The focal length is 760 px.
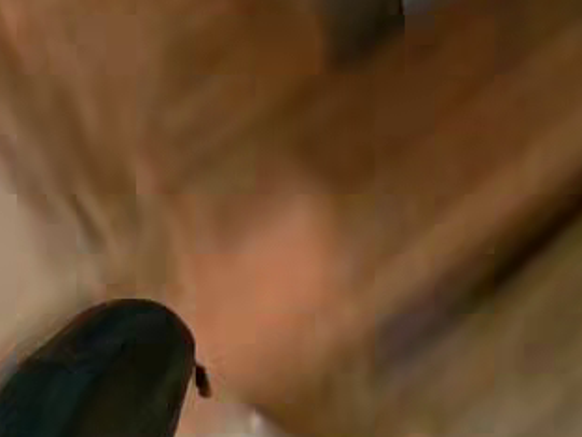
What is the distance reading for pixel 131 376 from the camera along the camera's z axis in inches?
3.23

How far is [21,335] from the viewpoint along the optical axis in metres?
0.847

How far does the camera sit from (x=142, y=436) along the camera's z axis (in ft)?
0.278

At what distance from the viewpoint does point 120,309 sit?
0.090 m

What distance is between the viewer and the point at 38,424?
2.66 inches

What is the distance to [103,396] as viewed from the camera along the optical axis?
0.074 m

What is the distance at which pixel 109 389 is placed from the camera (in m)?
0.076
